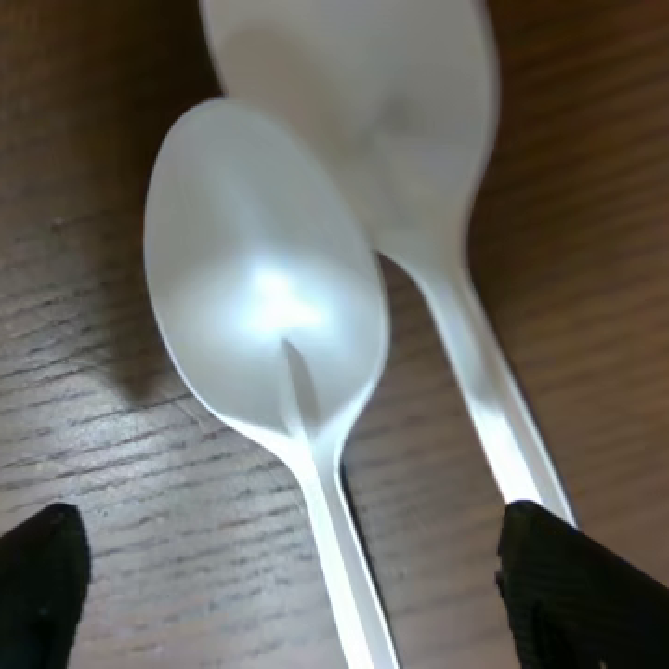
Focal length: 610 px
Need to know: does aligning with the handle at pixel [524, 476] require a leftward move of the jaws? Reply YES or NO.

NO.

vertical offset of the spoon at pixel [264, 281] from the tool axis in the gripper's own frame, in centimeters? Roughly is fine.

Up: 4 cm.

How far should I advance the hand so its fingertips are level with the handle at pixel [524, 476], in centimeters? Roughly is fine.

Approx. 3 cm.

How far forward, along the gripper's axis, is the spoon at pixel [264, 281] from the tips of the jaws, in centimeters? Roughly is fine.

Approx. 2 cm.

